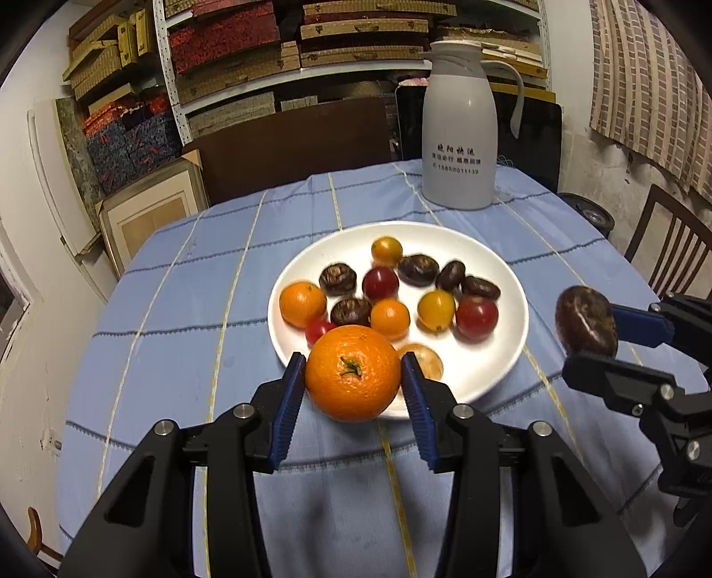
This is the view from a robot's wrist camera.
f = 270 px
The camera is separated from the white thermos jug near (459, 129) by 34.5cm.
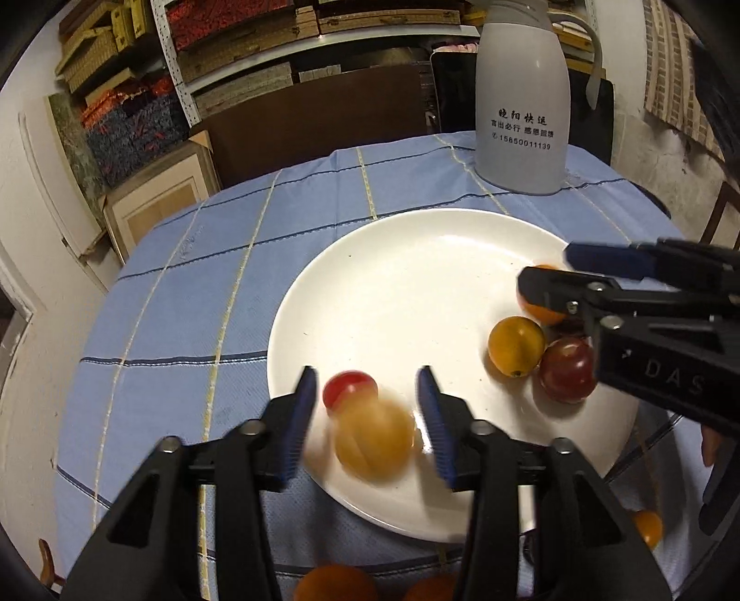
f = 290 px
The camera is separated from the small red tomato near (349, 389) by 15.0cm.
